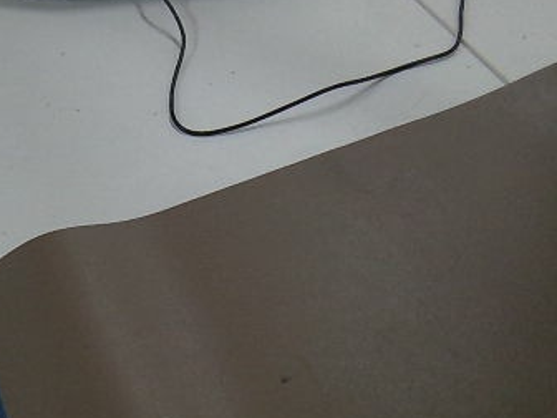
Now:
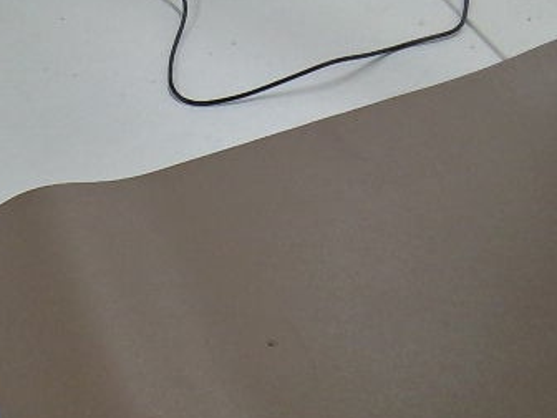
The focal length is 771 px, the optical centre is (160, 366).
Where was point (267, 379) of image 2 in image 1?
[282, 415]
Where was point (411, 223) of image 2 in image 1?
[417, 253]
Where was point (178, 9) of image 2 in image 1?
[176, 41]
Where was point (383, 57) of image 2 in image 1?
[383, 80]
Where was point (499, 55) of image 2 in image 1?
[497, 76]
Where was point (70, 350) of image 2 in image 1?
[87, 393]
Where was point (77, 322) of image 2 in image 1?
[92, 364]
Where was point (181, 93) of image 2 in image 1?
[183, 124]
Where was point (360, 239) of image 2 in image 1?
[367, 272]
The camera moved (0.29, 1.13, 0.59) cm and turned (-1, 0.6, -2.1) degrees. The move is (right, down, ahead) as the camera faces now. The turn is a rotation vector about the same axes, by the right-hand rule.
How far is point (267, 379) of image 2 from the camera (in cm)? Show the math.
In image 1: (282, 415)
Lens distortion: small
Corrected for the turn = (282, 415) rotated by (1, -0.6, 2.1) degrees = (272, 406)
Disparity in y = 406 - 379 = 27 px
Pixels from centre = 406 - 366 = 40 px
Depth = (focal length · move down - pixels from centre · move ahead) / disparity = (771 · 1.13 - 40 · 0.59) / 27 = (871.23 - 23.6) / 27 = 847.63 / 27 = 31.4 cm
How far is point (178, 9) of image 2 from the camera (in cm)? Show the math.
In image 1: (176, 41)
Lens distortion: small
Corrected for the turn = (176, 41) rotated by (1, -0.6, 2.1) degrees = (180, 26)
Disparity in y = 26 - 9 = 17 px
Pixels from centre = 26 - 366 = -340 px
Depth = (focal length · move down - pixels from centre · move ahead) / disparity = (771 · 1.13 - (-340) · 0.59) / 17 = (871.23 - (-200.6)) / 17 = 1071.83 / 17 = 63.0 cm
